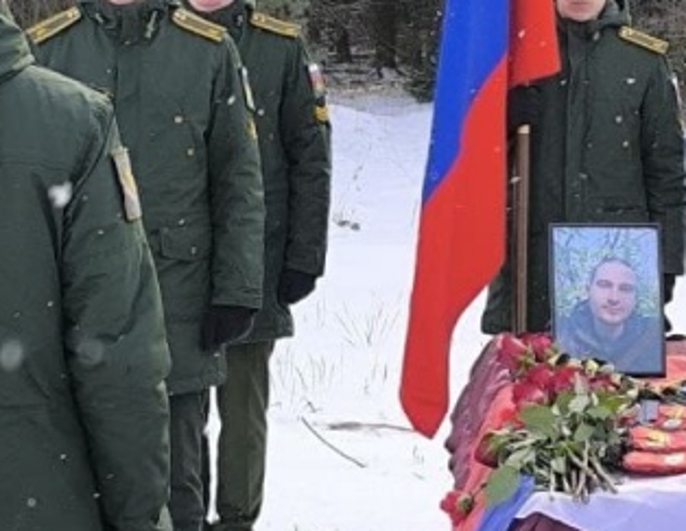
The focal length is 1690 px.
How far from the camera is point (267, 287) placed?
5533mm

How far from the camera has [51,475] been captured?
9.75 ft

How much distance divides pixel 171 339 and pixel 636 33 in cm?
192

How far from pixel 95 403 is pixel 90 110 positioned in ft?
1.64

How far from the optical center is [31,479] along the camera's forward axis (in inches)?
116

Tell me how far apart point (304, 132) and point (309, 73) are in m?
0.20

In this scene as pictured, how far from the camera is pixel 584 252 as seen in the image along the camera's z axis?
4169 millimetres

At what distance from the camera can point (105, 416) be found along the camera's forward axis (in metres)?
2.96

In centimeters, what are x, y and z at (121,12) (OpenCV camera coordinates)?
(-59, -68, 456)

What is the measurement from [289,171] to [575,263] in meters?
1.63

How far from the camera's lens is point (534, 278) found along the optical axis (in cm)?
552

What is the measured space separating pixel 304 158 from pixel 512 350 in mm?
1528

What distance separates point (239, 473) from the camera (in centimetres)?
553

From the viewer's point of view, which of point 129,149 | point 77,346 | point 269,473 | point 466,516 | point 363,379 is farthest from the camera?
point 363,379

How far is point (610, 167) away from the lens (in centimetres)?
539

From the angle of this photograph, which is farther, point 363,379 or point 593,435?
point 363,379

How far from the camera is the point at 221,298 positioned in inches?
182

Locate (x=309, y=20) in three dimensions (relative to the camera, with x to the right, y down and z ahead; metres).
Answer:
(-0.45, -3.23, 22.41)

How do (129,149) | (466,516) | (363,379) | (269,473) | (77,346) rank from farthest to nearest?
(363,379)
(269,473)
(129,149)
(466,516)
(77,346)

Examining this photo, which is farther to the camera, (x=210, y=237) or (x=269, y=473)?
(x=269, y=473)

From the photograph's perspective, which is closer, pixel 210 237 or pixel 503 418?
pixel 503 418

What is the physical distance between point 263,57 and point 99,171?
8.59 feet

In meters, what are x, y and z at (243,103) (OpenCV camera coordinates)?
(-0.27, -0.44, 4.66)
